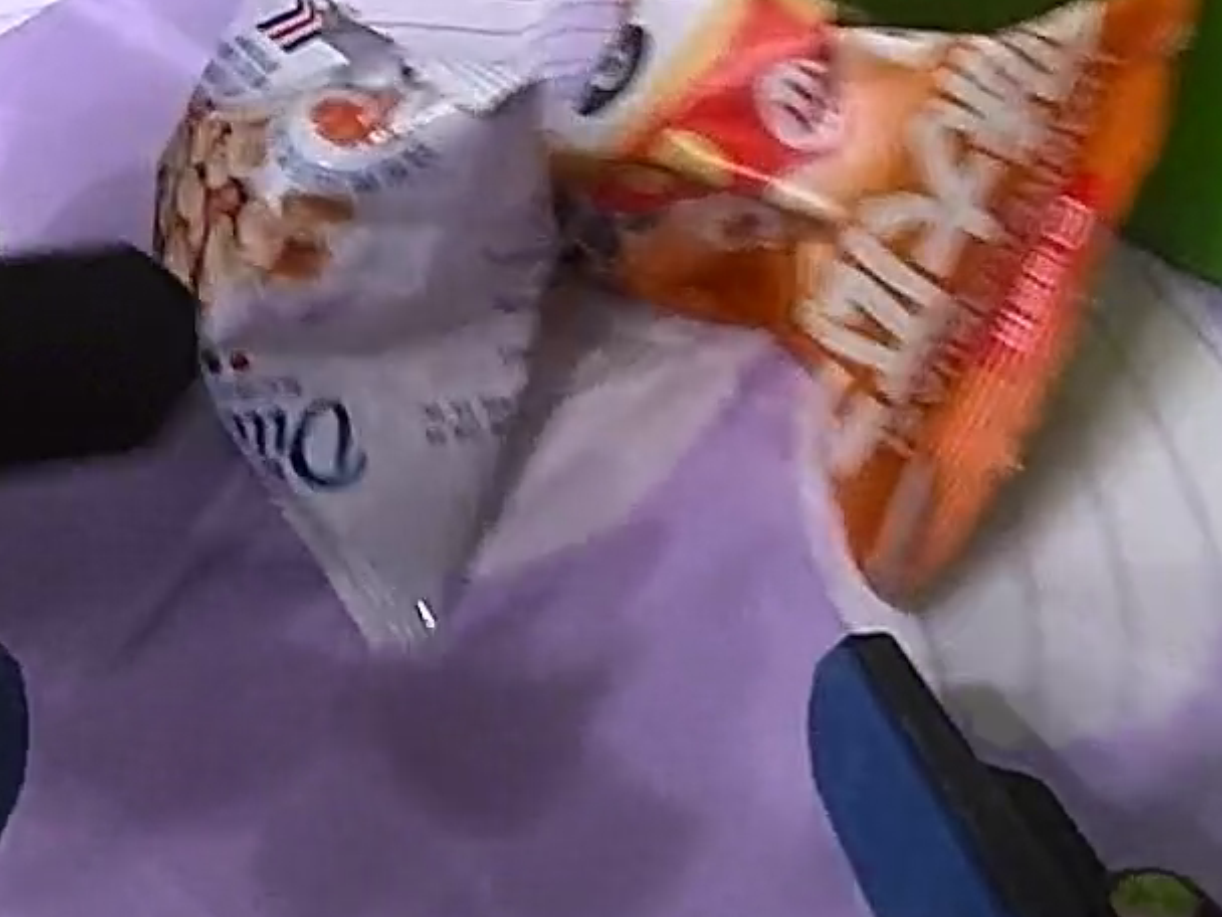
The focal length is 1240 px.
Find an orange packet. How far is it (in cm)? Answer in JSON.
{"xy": [931, 302], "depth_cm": 13.1}
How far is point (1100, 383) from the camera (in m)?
0.152
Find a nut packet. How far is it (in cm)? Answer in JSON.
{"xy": [368, 262], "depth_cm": 15.0}
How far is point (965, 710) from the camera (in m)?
0.130
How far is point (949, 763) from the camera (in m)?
0.089
